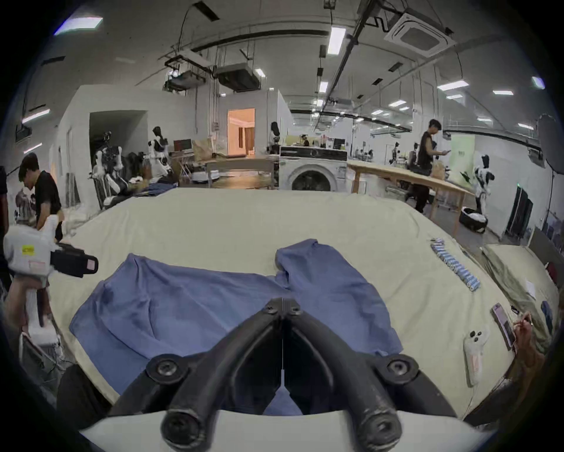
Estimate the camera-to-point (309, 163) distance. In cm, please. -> 133.2cm.
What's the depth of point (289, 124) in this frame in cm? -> 665.4cm.
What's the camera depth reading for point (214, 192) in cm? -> 97.6cm.
